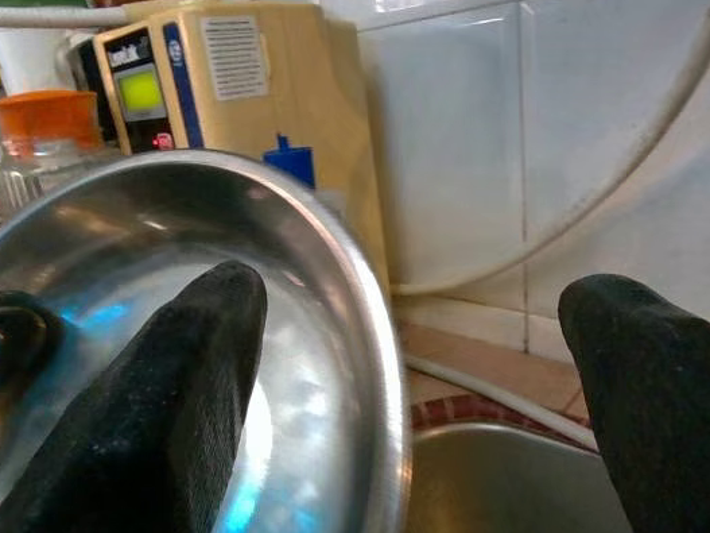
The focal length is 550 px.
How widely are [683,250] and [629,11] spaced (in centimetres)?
15.2

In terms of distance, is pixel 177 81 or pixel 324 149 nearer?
pixel 177 81

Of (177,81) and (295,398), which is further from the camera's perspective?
(177,81)

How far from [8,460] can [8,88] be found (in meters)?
0.54

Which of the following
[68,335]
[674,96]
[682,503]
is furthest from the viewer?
[674,96]

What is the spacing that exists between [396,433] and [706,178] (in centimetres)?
30.8

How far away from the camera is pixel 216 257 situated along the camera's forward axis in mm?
180

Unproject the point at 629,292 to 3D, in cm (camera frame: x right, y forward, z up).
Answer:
(4.5, 8.7, -0.4)

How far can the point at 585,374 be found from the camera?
0.302 feet

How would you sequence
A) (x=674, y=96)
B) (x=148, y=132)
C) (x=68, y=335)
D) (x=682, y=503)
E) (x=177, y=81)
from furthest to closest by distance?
1. (x=148, y=132)
2. (x=177, y=81)
3. (x=674, y=96)
4. (x=68, y=335)
5. (x=682, y=503)

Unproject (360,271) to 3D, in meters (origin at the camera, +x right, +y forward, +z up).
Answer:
(0.001, 0.122, -0.001)

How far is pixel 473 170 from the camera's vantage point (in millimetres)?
426

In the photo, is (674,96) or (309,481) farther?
(674,96)

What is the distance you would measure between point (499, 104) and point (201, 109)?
212 millimetres

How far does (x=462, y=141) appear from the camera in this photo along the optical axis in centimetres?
42.4

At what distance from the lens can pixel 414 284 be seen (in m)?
0.50

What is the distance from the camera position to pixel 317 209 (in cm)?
13.3

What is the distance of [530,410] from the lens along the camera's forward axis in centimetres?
36.8

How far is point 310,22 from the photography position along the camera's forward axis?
0.37 metres

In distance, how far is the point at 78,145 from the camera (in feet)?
1.25

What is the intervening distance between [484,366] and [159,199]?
12.81 inches

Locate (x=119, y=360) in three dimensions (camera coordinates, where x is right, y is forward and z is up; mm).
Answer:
(-29, 68, -12)

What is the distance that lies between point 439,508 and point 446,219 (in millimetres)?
224
